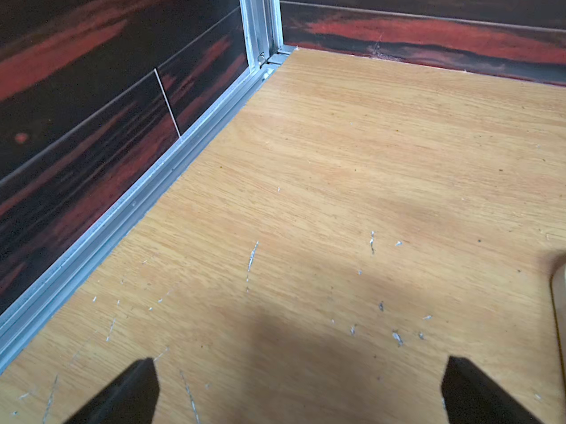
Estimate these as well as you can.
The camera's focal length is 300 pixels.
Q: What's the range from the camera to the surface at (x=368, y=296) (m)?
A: 0.185 metres
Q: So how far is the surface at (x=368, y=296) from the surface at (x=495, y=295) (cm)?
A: 7.7 centimetres
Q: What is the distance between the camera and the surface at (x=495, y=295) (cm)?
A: 17.8 centimetres
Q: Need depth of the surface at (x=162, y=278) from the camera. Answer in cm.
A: 20.9 centimetres
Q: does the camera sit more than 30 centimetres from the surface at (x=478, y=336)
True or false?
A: False
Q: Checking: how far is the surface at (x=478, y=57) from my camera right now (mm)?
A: 342 millimetres
